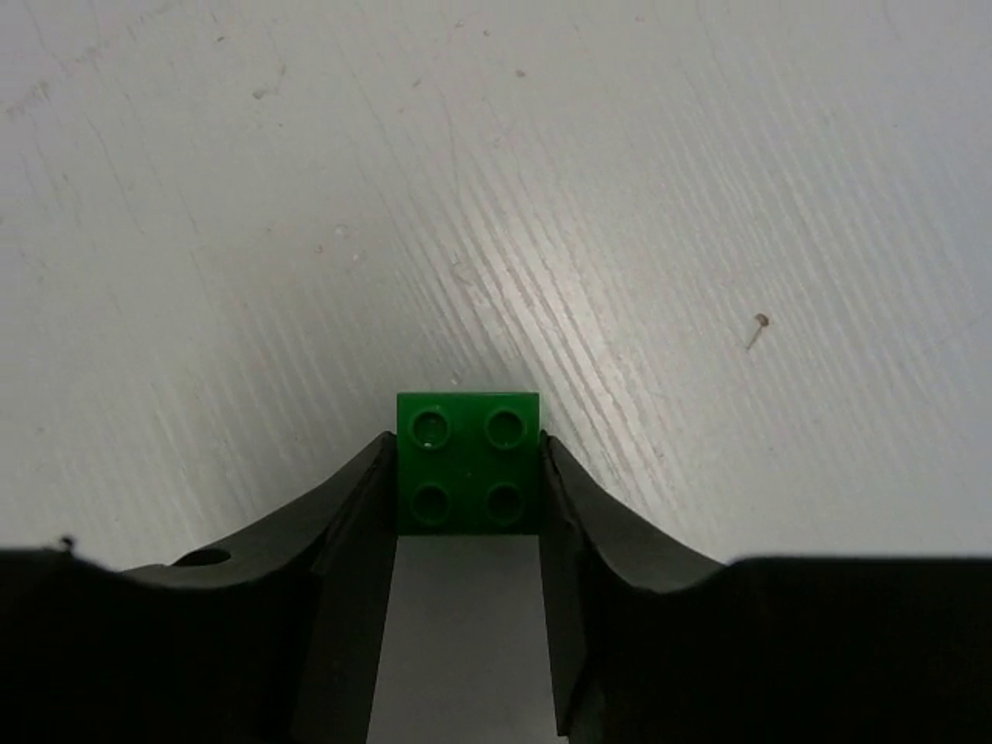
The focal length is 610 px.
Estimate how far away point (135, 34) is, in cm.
15.4
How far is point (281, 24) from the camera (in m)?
0.154
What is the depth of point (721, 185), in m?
0.154
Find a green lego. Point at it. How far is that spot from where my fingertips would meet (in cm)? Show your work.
Where the fingertips would meet: at (470, 448), depth ≈ 14.9 cm
Green lego: at (470, 464), depth ≈ 13.5 cm
Forward = object depth - fingertip depth = 13.5 - 14.9 = -1.4 cm
Right of the fingertips ≈ 0.1 cm
Down from the fingertips ≈ 0.2 cm
Total distance = sqrt(forward^2 + right^2 + down^2) = sqrt((-1.4)^2 + 0.1^2 + 0.2^2) = 1.4 cm
